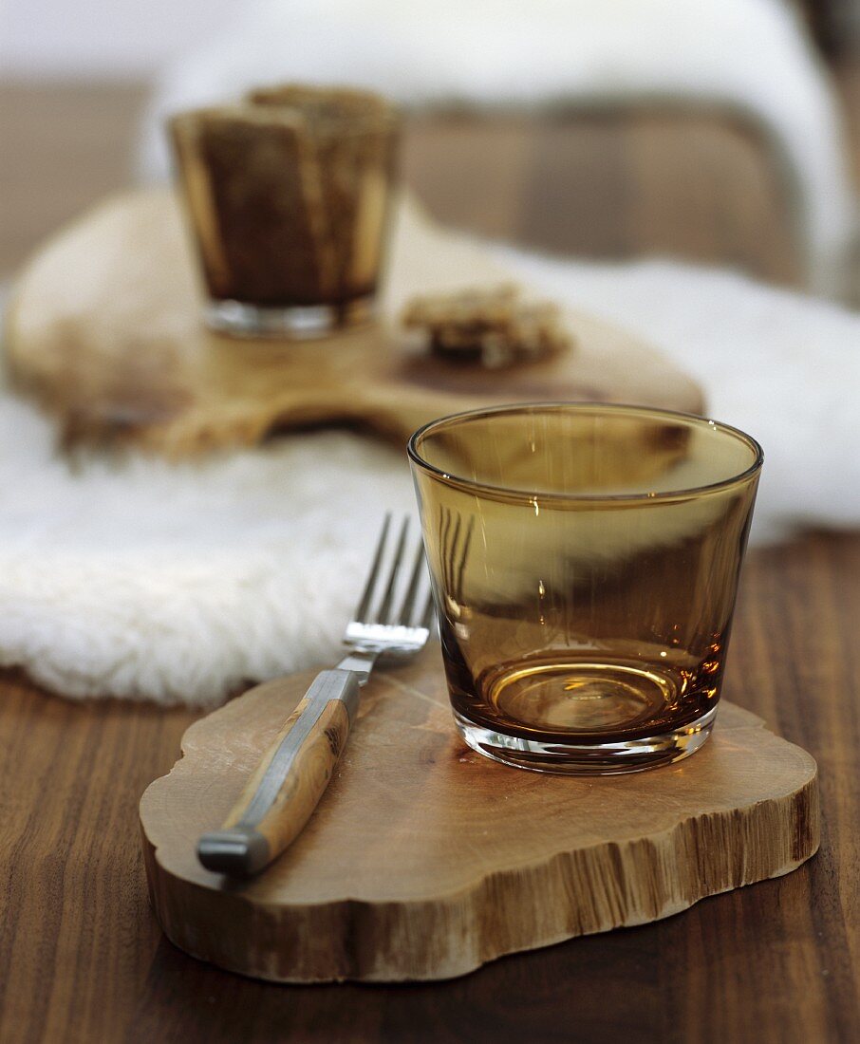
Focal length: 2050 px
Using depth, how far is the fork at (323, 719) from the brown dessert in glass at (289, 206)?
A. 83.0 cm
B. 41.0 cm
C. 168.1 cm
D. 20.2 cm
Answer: B
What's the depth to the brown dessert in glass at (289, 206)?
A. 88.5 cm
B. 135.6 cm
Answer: A
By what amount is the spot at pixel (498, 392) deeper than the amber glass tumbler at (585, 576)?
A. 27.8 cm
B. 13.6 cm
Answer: A
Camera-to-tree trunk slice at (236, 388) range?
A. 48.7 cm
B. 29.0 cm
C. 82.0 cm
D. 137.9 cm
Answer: C
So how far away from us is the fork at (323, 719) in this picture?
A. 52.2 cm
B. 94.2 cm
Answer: A
